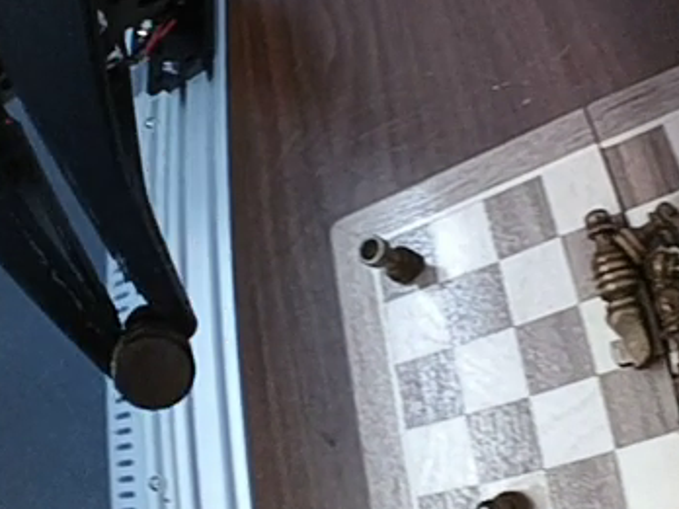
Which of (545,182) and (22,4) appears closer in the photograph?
(22,4)

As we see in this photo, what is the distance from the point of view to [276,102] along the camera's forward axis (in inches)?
16.99

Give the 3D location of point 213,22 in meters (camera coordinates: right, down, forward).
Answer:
(-0.102, -0.185, 0.503)

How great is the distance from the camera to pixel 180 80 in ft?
1.633

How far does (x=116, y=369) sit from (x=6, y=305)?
0.534 meters

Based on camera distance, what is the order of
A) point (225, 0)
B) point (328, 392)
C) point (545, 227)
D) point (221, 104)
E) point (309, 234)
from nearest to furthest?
point (545, 227)
point (328, 392)
point (309, 234)
point (221, 104)
point (225, 0)

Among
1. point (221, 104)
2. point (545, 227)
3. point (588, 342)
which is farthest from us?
point (221, 104)

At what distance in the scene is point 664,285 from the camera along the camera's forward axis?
21.9 cm

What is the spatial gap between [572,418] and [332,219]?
0.600 ft

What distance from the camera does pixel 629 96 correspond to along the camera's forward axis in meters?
0.265

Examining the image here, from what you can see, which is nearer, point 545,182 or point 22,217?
point 22,217

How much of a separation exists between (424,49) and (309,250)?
135mm

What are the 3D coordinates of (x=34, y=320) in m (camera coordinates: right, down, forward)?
(-0.266, 0.060, 0.536)

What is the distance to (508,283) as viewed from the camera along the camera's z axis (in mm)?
278

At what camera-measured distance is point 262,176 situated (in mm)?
420

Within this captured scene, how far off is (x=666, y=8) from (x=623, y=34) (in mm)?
27

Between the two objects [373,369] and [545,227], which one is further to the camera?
[373,369]

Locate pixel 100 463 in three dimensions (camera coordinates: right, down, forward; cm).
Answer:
(-16.9, 14.9, 43.6)

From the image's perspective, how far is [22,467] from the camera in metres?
0.495

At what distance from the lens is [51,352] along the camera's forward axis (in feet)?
1.664

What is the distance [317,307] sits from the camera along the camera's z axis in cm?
36.6

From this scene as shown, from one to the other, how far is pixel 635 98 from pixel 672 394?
0.127 meters

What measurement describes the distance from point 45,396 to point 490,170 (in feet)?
1.307
